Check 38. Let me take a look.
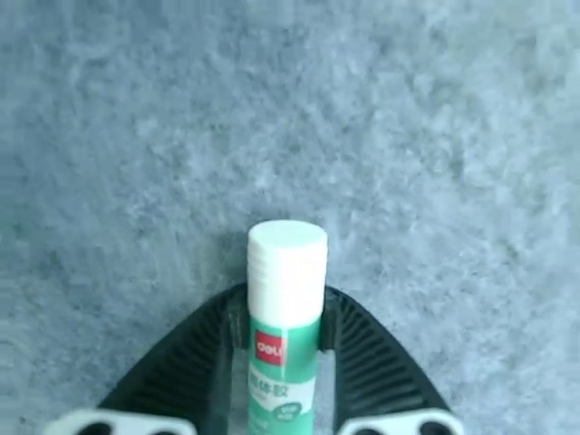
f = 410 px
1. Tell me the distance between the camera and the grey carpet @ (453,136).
11.4 cm
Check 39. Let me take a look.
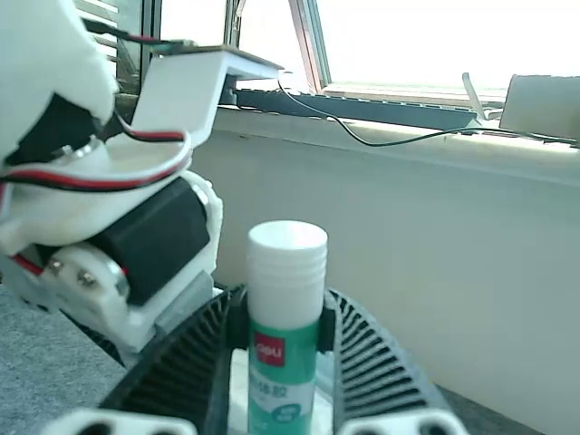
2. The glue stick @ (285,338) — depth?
11.1 cm
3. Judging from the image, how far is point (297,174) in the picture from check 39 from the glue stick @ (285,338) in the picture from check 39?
43.3 cm
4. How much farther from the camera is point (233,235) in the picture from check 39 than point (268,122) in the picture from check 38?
51.5 cm
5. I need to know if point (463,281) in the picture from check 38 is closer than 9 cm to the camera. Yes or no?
No
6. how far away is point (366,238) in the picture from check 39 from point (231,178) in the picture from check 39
23.7 cm
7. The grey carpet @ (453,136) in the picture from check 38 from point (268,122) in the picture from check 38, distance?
5.1 cm
